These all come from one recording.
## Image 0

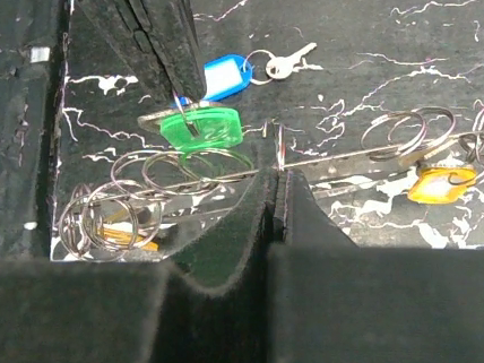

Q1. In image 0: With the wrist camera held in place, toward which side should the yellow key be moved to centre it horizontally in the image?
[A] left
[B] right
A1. A

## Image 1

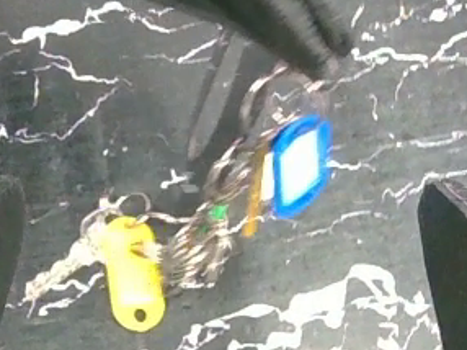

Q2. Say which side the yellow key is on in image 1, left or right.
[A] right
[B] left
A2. B

